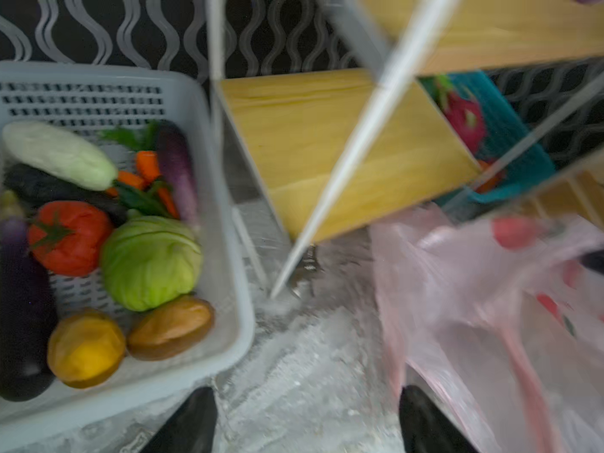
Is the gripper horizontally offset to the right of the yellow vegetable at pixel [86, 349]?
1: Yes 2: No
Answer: 1
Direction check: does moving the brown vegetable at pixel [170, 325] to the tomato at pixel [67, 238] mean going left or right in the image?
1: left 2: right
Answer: 1
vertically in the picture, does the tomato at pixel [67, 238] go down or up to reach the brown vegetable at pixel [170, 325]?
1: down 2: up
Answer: 1
